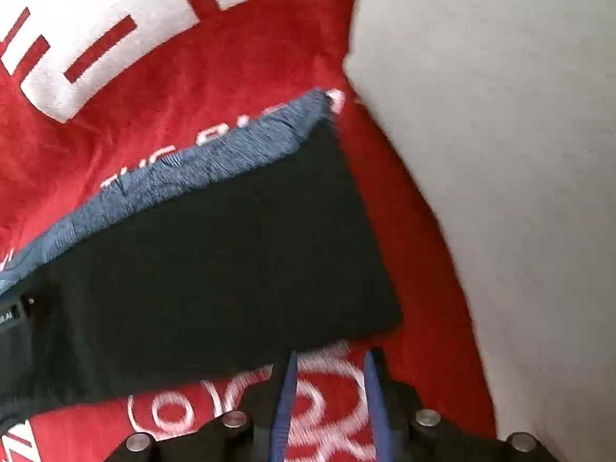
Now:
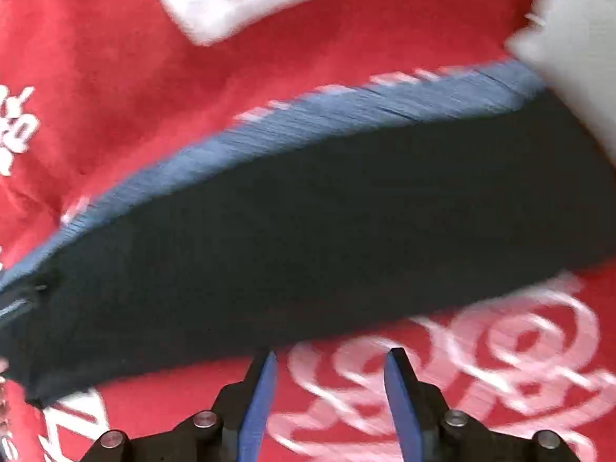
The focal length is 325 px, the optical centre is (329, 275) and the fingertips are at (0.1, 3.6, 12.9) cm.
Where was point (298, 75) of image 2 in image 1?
[141, 137]
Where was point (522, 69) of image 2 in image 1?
[312, 105]
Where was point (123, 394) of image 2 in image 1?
[48, 427]
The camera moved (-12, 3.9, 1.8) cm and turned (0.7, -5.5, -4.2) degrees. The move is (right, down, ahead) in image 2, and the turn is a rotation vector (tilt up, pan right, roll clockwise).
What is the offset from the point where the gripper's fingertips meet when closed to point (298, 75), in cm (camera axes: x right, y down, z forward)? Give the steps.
Same point in image 1: (141, 137)
Lens distortion: too large to triangulate
Depth by eye ~ 25.4 cm
Right of the camera ~ -2.9 cm
Down from the camera ~ -18.3 cm
Offset = (right, down, depth) - fingertips = (-2.9, -18.3, 25.4) - (0.1, 3.6, 12.9) = (-3.0, -21.9, 12.5) cm
If I closed now, would that point be between the fingertips? no
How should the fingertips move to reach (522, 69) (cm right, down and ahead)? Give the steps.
Same point in image 1: (312, 105)
Lens distortion: too large to triangulate
Depth by eye ~ 17.8 cm
Right of the camera ~ 14.8 cm
Down from the camera ~ -15.9 cm
Offset = (right, down, depth) - fingertips = (14.8, -15.9, 17.8) - (0.1, 3.6, 12.9) = (14.7, -19.5, 4.9) cm
If I closed now, would that point be between the fingertips? no
